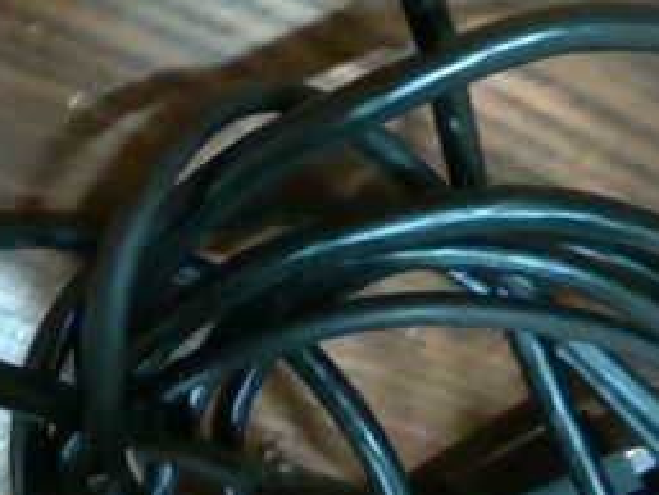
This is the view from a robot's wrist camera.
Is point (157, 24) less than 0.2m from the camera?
yes

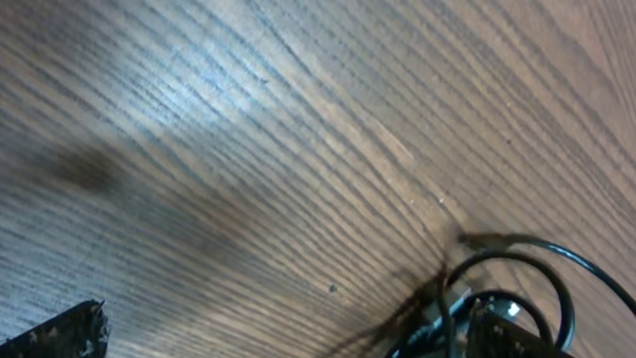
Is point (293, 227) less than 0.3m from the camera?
yes

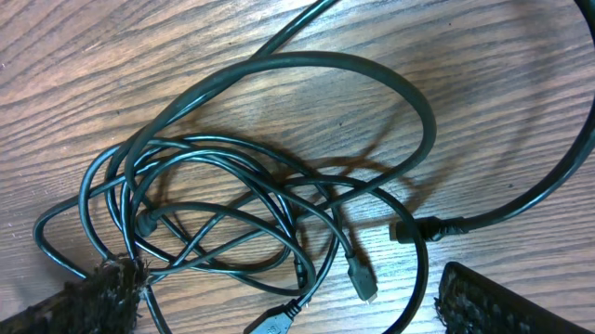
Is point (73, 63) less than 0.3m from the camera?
yes

